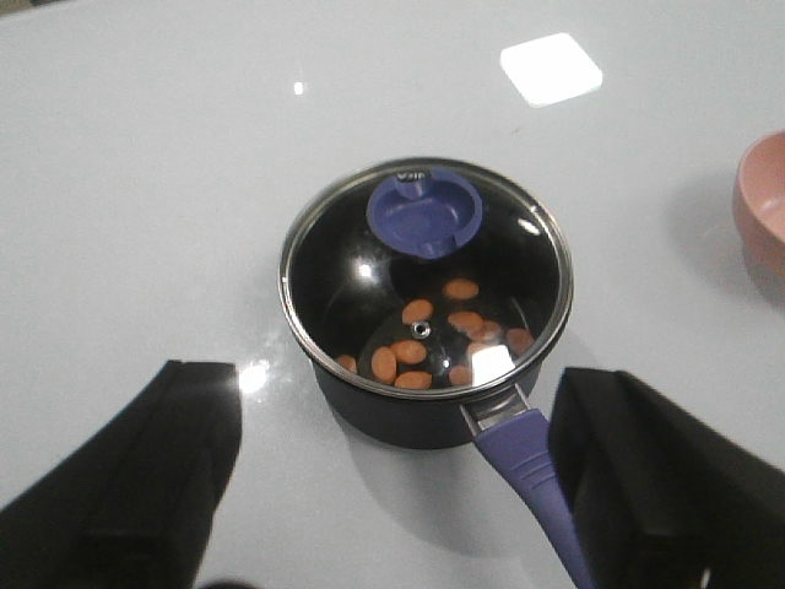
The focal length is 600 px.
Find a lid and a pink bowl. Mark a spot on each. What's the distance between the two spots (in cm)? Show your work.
Lid: at (456, 315), depth: about 42.3 cm
Pink bowl: at (758, 195), depth: about 44.7 cm
Offset across the image: about 24.1 cm
Depth offset = 44.7 - 42.3 = 2.4 cm
Total distance = sqrt(offset across the image^2 + depth offset^2) = sqrt(24.1^2 + 2.4^2) = 24.2 cm
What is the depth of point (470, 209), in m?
0.315
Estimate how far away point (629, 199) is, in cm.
49.6
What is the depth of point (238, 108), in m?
0.582
